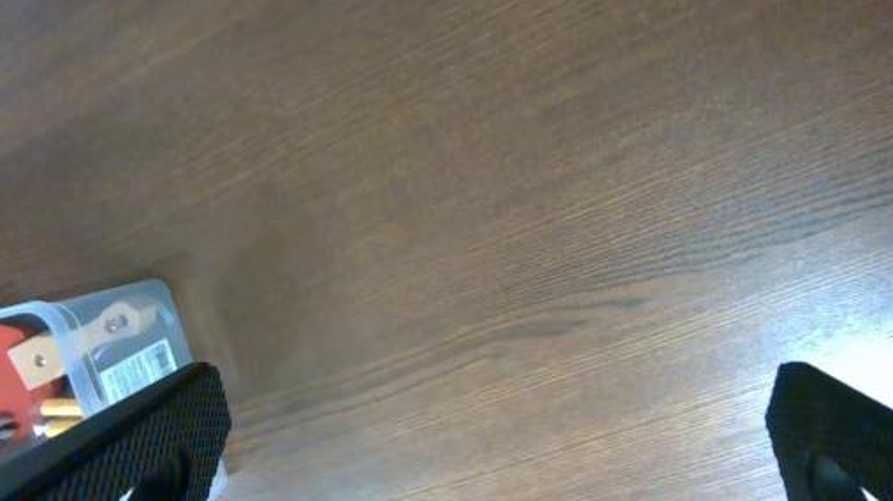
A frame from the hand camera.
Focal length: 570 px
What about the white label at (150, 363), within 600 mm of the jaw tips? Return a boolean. True
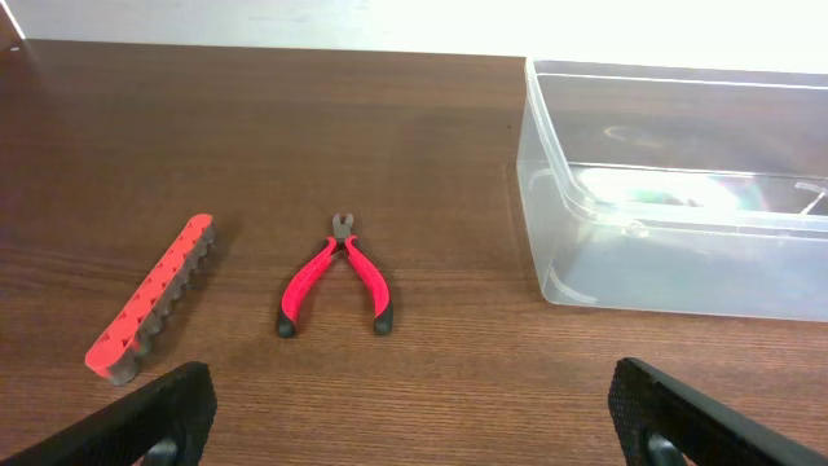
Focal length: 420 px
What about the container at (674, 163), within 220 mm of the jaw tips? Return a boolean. False
